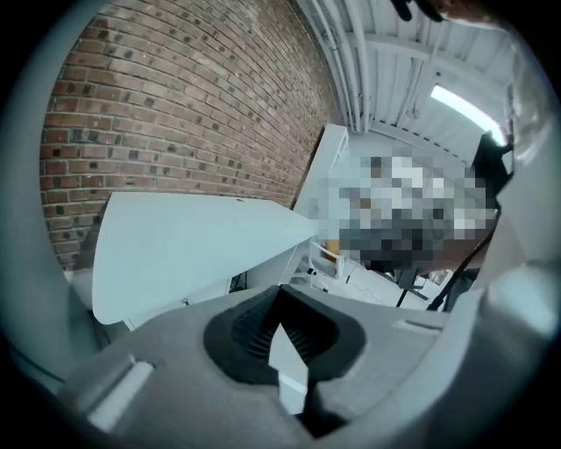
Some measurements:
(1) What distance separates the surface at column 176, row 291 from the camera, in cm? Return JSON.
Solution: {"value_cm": 18.9}
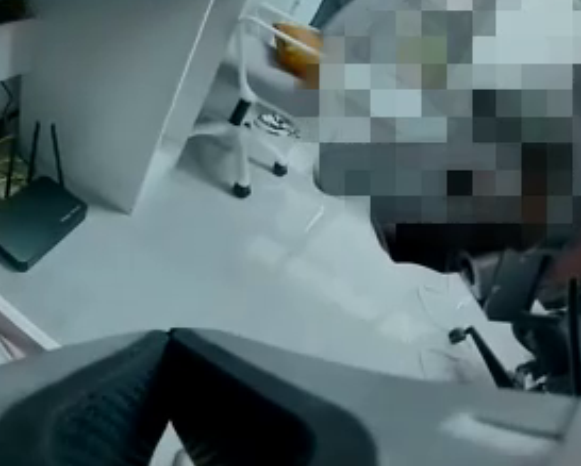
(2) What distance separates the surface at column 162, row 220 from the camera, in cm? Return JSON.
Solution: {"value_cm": 90.7}
